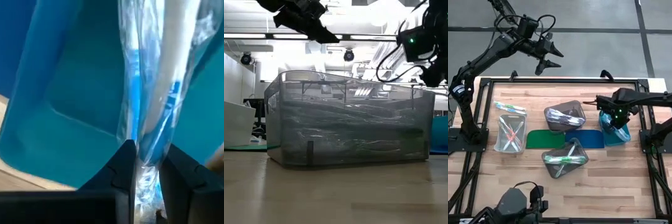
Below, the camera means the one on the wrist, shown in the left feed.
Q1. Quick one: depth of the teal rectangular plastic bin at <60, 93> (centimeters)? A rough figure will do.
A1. 18 centimeters

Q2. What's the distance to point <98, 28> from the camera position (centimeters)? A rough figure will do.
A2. 15 centimeters

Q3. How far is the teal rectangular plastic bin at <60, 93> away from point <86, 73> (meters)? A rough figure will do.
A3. 0.03 meters

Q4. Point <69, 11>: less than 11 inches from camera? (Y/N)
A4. Y

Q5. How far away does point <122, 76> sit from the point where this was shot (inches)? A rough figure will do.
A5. 7 inches

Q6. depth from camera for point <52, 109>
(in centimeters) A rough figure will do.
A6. 19 centimeters

